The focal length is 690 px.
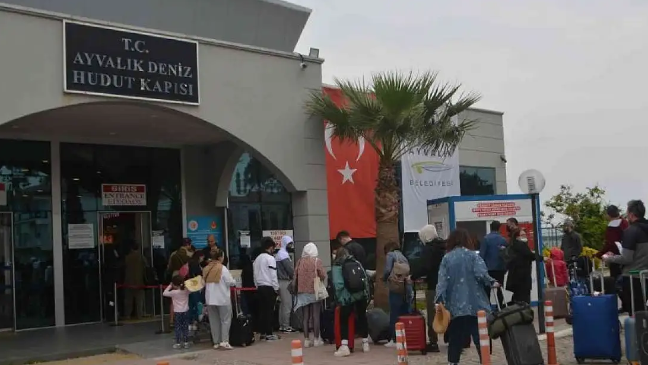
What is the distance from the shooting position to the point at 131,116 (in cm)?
1312

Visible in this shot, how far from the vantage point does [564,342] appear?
10.7 metres

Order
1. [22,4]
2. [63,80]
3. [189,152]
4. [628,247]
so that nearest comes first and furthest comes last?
[628,247], [63,80], [22,4], [189,152]

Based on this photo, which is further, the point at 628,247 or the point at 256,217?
the point at 256,217

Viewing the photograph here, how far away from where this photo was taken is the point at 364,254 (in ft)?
39.4

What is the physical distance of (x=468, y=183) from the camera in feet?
73.7

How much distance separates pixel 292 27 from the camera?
1733 cm

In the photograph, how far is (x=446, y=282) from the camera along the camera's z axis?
8.04 meters

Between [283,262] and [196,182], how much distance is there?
4.95 meters

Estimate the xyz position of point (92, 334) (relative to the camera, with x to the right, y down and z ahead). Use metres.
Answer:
(-4.43, 2.90, 13.25)

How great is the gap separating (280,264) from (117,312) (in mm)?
4597

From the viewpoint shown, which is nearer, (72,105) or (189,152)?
(72,105)

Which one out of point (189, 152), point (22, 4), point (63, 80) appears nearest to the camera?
point (63, 80)

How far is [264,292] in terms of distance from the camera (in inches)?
480

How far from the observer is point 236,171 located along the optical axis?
17615 mm

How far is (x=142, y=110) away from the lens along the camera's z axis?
12524mm

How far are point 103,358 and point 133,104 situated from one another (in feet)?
13.8

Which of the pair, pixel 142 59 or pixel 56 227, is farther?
pixel 56 227

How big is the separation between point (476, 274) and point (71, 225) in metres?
10.1

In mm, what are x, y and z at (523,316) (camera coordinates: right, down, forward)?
(2261, 1511, 7830)

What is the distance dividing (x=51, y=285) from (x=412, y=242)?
9878mm

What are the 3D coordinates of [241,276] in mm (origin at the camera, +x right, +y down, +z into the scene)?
(-1562, 1769, 13067)

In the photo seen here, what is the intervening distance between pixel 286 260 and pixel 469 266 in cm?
551
